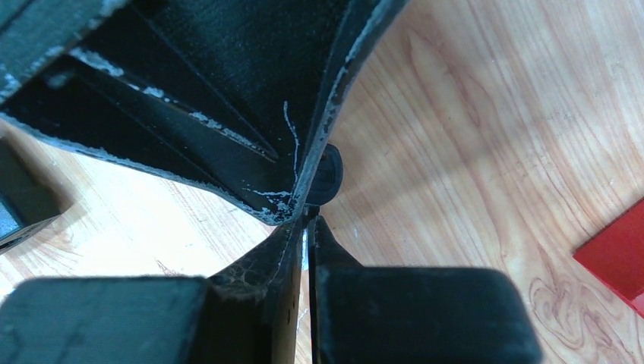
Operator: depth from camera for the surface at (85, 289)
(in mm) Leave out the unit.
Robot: 33
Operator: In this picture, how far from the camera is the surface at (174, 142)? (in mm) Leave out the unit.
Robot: 80
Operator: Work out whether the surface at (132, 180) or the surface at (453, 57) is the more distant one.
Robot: surface at (132, 180)
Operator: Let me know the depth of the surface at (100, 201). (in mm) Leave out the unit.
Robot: 160
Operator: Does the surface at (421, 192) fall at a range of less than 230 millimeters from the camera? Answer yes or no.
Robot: yes
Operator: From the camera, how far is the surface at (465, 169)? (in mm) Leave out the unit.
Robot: 140
